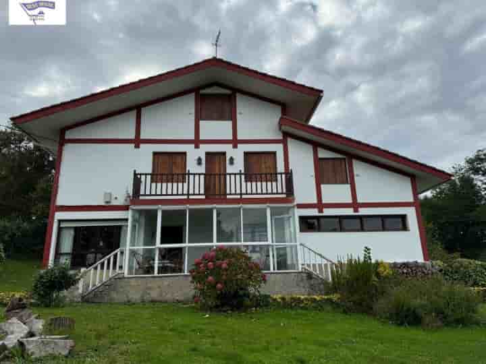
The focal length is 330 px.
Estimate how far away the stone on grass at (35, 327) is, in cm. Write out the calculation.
Edges: (25, 324), (44, 324)
Real size ≈ 27.9 cm
Size in the image = 44 − 25 = 19 px
Depth = focal length × real size ÷ size in the image = 330 × 27.9 ÷ 19 = 484.6 cm
